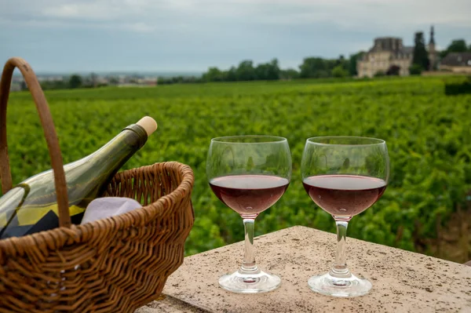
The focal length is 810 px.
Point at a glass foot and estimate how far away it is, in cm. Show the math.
Position in the image: (339, 285)
Edges: (308, 283), (370, 288)
Size in pixels = sqrt((370 - 308)^2 + (288 - 283)^2) = 62 px
Real size: about 6.8 cm
Depth = focal length * real size / size in pixels = 810 * 6.8 / 62 = 88.8 cm
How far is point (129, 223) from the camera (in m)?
0.713
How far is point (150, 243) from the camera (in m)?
0.749
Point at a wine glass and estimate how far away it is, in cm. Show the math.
Position in the image: (343, 196)
Edges: (338, 295), (346, 136)
Size in pixels = sqrt((346 - 338)^2 + (295 - 136)^2) = 159 px
Real size: about 16.5 cm
Depth = focal length * real size / size in pixels = 810 * 16.5 / 159 = 84.1 cm
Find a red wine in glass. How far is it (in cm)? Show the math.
Position in the image: (344, 193)
Edges: (306, 191), (382, 193)
Size in pixels = sqrt((382 - 306)^2 + (193 - 191)^2) = 76 px
Real size: about 7.9 cm
Depth = focal length * real size / size in pixels = 810 * 7.9 / 76 = 84.2 cm
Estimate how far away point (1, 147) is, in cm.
85.2
